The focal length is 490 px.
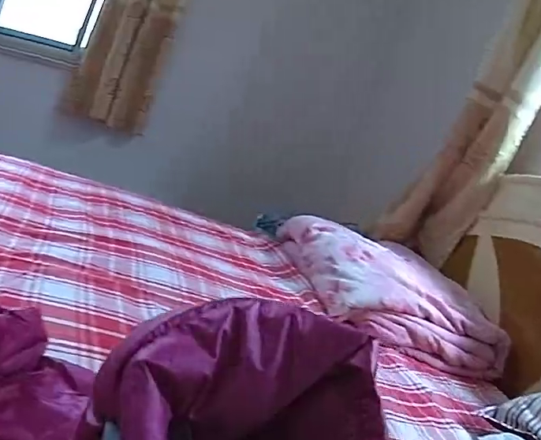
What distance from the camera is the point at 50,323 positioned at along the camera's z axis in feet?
1.56

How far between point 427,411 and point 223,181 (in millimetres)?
1643

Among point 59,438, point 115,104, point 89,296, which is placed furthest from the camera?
point 115,104

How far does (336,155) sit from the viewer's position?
2.35 metres

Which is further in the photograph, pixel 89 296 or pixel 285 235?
pixel 285 235

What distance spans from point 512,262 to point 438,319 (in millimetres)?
367

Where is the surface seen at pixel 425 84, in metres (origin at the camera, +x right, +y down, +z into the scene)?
(0.680, -0.587, 1.949)

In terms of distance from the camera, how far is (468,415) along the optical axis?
31.19 inches

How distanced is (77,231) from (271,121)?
1528 millimetres

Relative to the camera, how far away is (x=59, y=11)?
1933mm

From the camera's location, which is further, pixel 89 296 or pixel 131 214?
pixel 131 214

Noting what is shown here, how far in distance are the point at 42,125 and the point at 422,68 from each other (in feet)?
5.48

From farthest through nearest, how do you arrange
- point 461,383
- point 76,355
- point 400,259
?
point 400,259 → point 461,383 → point 76,355

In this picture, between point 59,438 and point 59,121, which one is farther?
point 59,121

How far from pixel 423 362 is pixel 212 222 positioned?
68.8 cm

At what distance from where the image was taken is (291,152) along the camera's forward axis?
2.28 m

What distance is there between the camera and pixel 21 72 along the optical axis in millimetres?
1853

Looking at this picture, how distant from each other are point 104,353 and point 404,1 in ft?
7.81

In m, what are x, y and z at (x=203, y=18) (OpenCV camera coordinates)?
(-0.248, -0.907, 2.026)

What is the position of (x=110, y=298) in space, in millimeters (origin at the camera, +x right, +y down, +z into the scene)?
(-212, 103, 610)

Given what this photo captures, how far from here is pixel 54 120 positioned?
6.373 feet

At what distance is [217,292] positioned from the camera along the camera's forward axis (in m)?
0.81

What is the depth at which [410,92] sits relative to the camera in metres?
2.04
